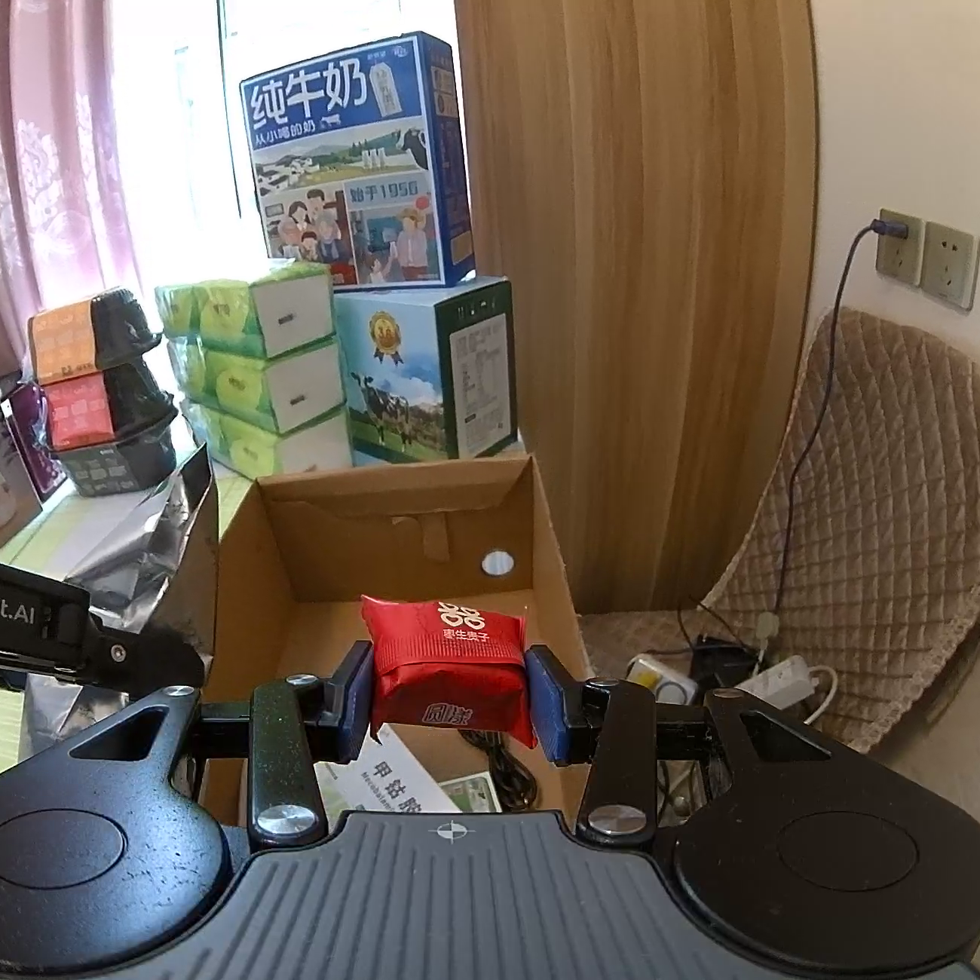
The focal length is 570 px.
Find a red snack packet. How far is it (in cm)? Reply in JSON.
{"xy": [450, 665], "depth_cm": 12.7}
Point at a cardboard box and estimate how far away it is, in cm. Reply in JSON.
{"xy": [353, 137], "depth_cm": 47.0}
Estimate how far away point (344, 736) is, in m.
0.10
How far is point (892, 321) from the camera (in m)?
0.51
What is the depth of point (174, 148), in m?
1.23
